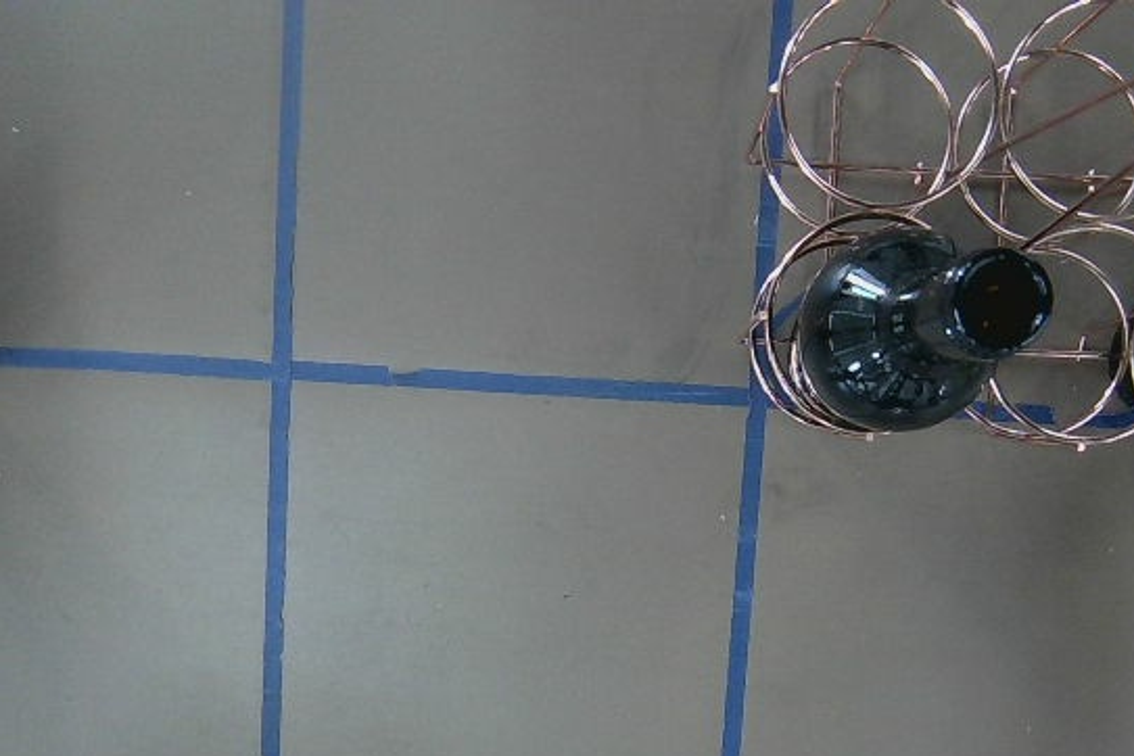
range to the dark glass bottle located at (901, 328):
30.9 cm.
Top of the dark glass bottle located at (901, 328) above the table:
25.7 cm.
